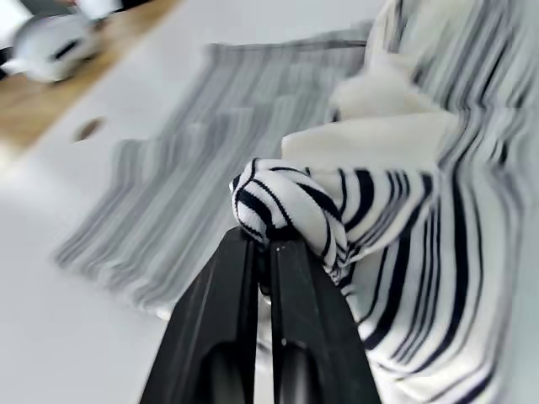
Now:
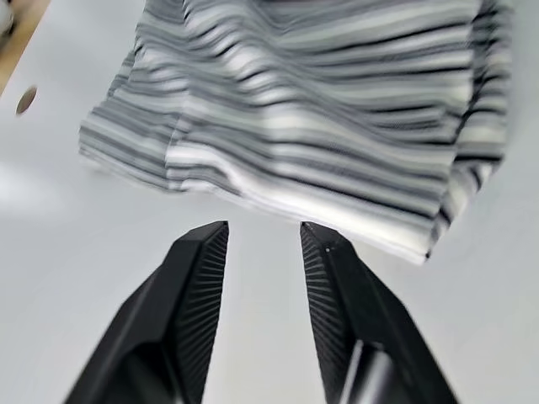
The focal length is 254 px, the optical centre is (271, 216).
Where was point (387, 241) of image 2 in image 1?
out of view
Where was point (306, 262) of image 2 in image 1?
on the gripper
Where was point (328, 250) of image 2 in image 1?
on the gripper
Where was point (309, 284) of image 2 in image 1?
on the gripper
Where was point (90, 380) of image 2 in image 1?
on the gripper
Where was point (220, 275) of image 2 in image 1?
on the gripper
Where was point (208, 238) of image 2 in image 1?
on the gripper
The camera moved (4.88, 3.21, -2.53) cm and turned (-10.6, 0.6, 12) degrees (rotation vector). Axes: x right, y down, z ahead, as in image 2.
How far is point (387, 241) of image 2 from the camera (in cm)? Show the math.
In image 1: out of view, so can't triangulate
Depth by eye ≈ 13.2 cm
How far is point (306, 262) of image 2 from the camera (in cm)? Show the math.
In image 1: it moves with the camera, so can't triangulate
Depth by eye ≈ 8.6 cm
